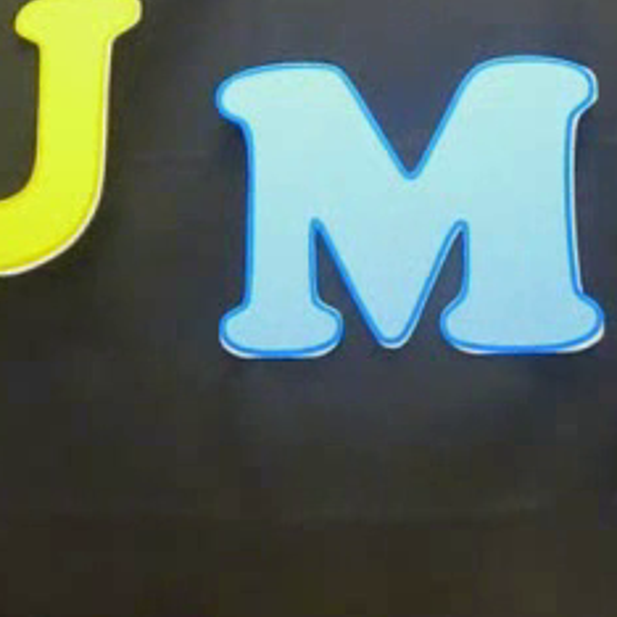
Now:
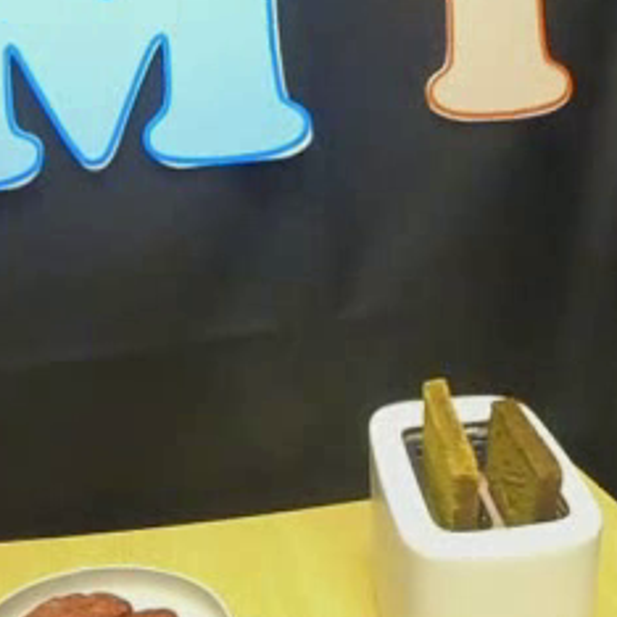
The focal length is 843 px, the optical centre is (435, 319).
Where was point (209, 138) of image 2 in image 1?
[504, 328]
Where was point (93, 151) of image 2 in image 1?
[391, 330]
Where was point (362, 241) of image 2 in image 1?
out of view
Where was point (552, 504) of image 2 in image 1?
out of view
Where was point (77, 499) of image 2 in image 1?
out of view
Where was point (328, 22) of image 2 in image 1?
out of view
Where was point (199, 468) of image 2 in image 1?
out of view
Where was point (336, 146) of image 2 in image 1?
out of view
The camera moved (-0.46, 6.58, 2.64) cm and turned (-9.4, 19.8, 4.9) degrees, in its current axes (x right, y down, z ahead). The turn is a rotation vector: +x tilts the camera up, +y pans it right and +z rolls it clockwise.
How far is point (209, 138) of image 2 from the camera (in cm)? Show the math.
Match in image 1: (504, 328)
Lens distortion: too large to triangulate
Depth ≈ 72.6 cm
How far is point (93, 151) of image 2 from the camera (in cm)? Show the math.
Match in image 1: (391, 330)
Lens distortion: too large to triangulate
Depth ≈ 68.6 cm
